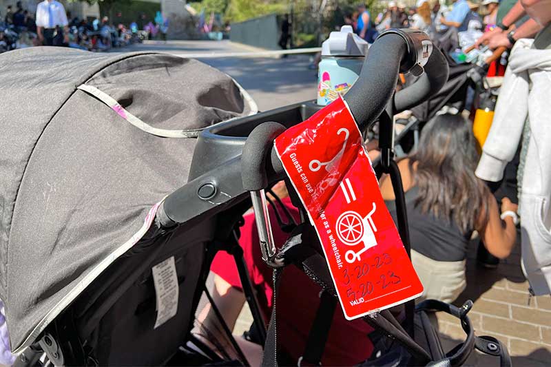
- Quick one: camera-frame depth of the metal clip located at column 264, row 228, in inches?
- Its depth is about 31.3 inches.
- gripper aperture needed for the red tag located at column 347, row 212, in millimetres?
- It's about 74 millimetres across.
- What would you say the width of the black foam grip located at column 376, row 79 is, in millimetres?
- Around 37 millimetres across.
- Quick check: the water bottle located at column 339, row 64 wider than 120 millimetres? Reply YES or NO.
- NO
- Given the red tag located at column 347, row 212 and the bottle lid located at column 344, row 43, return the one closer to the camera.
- It's the red tag.
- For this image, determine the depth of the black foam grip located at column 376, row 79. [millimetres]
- That's 740 millimetres.
